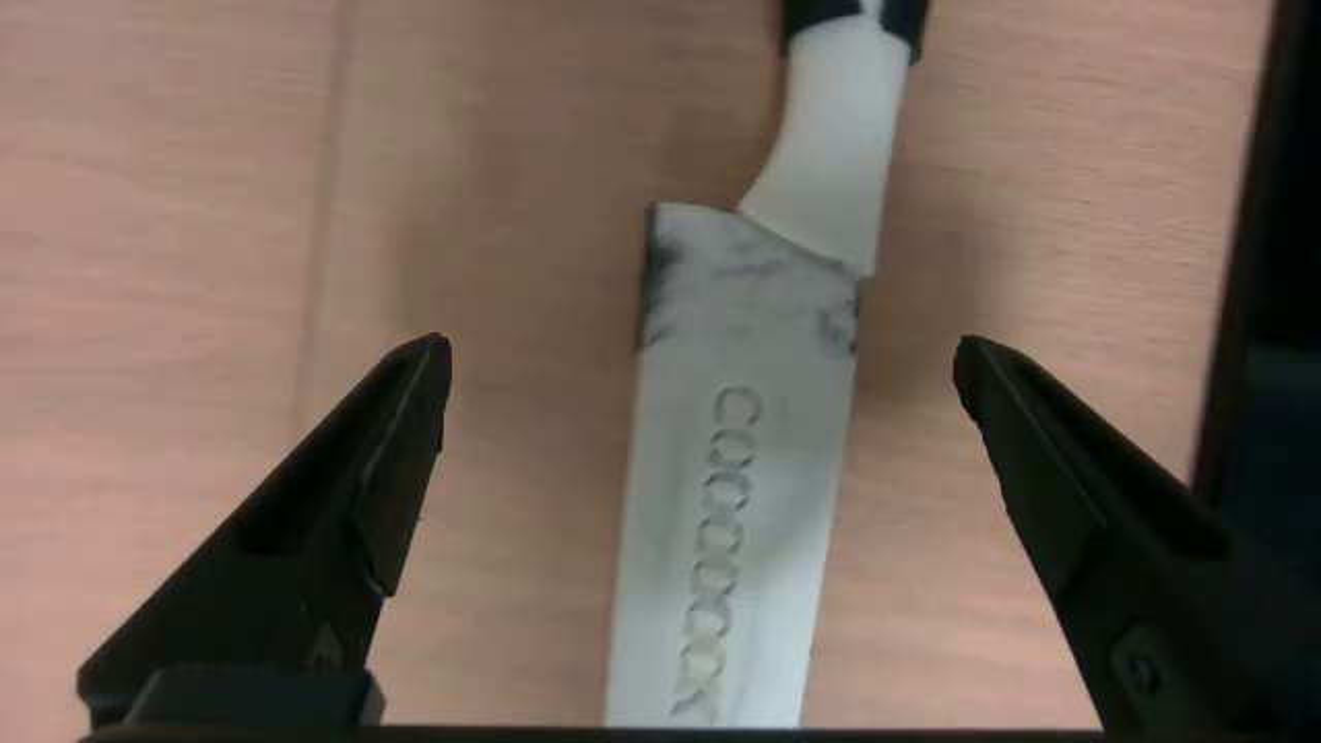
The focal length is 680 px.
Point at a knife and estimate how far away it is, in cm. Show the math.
Position in the image: (758, 269)
Edge pixels: (640, 340), (854, 378)
Apparent size = sqrt((854 - 640)**2 + (378 - 340)**2) = 217 px
Real size ~ 4.6 cm
Distance = focal length * real size / apparent size = 680 * 4.6 / 217 = 14.4 cm
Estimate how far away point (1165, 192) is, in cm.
14.8
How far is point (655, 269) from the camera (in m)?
0.141
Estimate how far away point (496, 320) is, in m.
0.149
